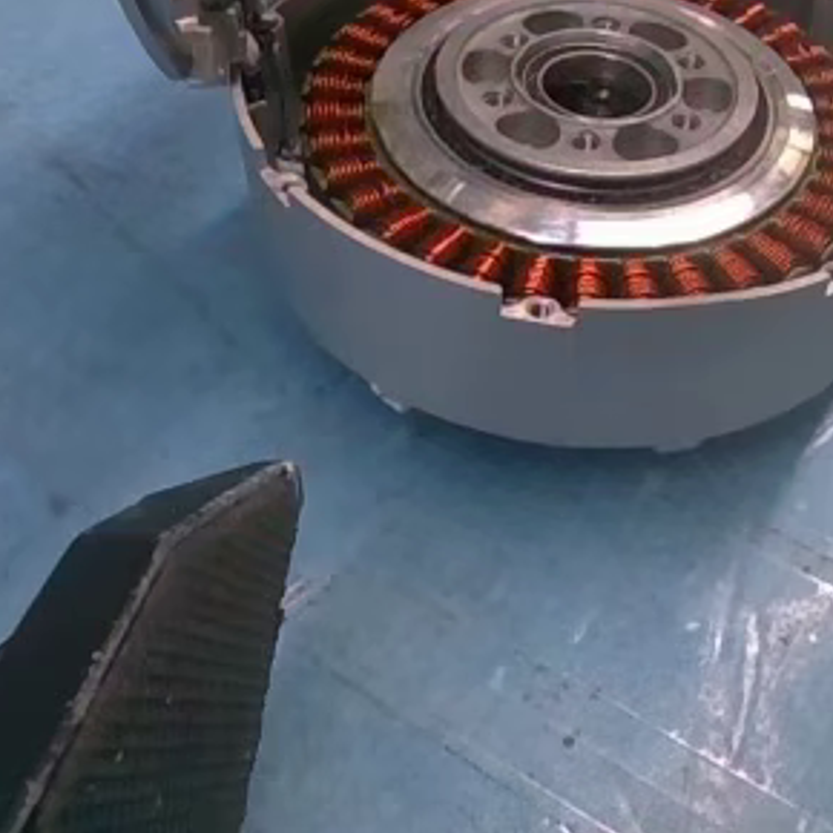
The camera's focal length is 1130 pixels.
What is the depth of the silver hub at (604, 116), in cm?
15.2
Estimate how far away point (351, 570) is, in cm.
13.6
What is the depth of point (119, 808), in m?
0.066
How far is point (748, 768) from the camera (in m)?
0.124
